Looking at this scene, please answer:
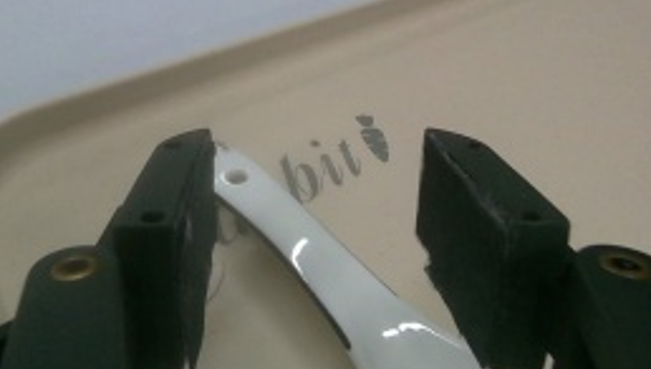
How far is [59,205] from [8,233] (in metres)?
0.013

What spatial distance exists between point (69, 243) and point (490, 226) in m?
0.099

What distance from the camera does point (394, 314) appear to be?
0.392 ft

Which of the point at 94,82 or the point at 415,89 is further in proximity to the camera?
the point at 415,89

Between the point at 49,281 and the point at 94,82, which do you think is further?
the point at 94,82

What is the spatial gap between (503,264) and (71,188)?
0.110 meters

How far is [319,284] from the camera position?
0.435ft

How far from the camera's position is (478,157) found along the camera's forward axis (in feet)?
0.293

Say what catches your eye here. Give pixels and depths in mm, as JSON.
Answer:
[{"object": "spoon", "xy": [336, 279], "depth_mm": 129}]

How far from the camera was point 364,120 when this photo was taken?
0.187m

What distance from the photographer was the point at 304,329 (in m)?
0.135

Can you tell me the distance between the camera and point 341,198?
163mm

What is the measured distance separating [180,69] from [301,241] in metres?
0.067

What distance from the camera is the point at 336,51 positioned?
8.03 inches

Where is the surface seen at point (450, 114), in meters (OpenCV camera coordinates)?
(0.044, -0.025, 0.202)

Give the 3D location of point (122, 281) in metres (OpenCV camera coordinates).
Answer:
(-0.026, 0.013, 0.070)

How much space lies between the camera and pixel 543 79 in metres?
0.234

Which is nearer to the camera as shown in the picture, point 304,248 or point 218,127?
point 304,248
